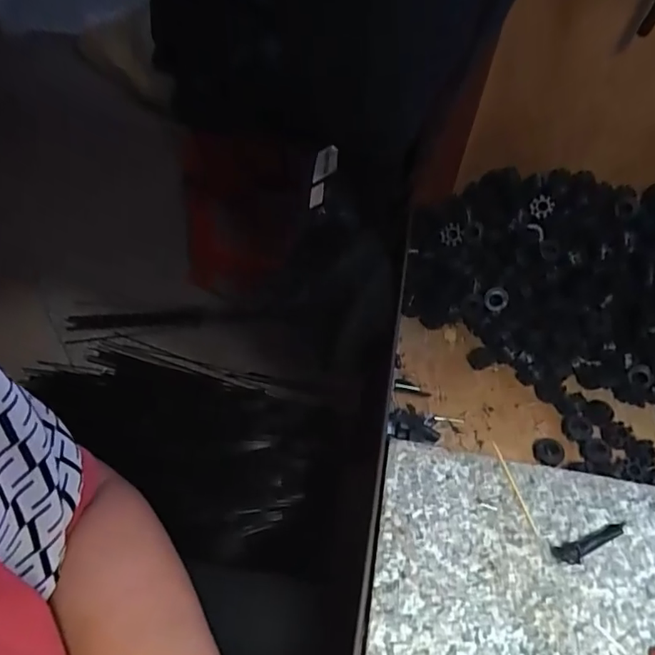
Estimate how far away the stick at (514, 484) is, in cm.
33.8
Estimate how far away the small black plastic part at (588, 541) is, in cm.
31.7
